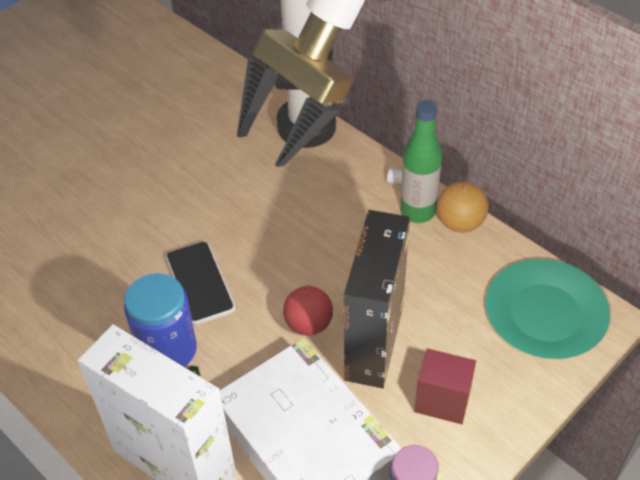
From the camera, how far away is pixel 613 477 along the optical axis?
7.043 feet

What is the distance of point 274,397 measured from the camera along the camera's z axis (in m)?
1.291

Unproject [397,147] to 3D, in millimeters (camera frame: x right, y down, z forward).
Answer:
(164, -195, 2002)

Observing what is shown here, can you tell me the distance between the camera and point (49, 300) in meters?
1.481

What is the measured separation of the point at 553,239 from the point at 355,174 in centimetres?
43.5

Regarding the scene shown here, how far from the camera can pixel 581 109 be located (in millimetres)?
1561

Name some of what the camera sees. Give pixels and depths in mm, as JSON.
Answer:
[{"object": "box", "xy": [375, 298], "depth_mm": 1206}, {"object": "plate", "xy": [547, 309], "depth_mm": 1442}]

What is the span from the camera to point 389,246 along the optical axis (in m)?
1.260

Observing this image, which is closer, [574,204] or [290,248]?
[290,248]

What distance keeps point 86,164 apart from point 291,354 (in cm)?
58.0

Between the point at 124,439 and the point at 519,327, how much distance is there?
1.965 feet

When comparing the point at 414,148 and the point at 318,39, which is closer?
the point at 318,39

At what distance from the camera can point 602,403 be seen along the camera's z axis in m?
2.008

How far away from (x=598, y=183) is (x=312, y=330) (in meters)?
0.595

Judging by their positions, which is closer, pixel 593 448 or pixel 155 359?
pixel 155 359

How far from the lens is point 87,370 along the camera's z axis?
1.135 m

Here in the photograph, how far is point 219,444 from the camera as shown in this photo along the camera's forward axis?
46.39 inches

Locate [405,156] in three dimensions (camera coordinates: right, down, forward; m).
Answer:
(0.133, -0.130, 1.470)
